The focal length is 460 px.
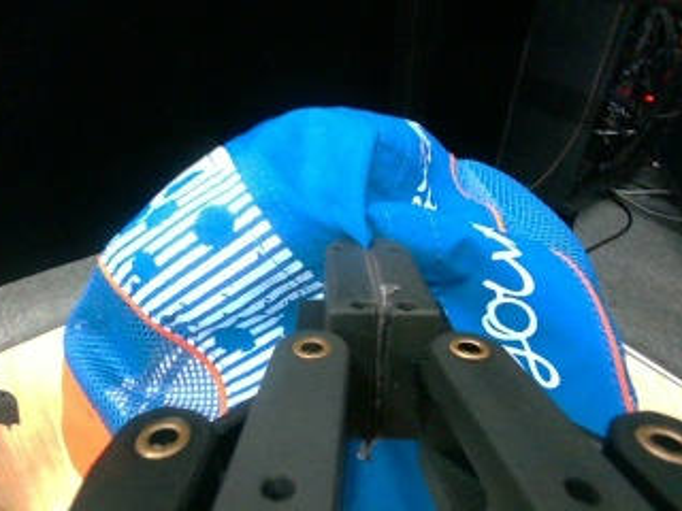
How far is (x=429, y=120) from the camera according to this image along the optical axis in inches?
58.81

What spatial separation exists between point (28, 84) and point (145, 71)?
9.44 inches

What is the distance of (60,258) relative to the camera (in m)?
1.196

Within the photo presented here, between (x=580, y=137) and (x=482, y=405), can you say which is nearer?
(x=482, y=405)

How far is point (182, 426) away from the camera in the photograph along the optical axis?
6.0 centimetres

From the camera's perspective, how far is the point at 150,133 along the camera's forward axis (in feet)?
3.683

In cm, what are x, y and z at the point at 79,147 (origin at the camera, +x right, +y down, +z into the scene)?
(-61.3, -25.3, 105.0)

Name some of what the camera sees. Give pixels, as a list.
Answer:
- cap [205, 241]

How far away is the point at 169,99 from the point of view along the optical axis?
3.610 feet

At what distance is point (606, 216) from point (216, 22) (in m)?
1.449

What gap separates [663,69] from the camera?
1.620 m

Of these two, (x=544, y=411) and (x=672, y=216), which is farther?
(x=672, y=216)

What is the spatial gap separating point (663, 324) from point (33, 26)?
65.35 inches

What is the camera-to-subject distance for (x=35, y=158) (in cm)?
101.1

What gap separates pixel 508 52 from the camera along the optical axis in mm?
1265

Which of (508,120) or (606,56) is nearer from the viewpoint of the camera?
(606,56)

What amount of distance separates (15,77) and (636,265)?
1.728m

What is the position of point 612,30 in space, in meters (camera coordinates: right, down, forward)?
(0.638, -0.530, 1.118)
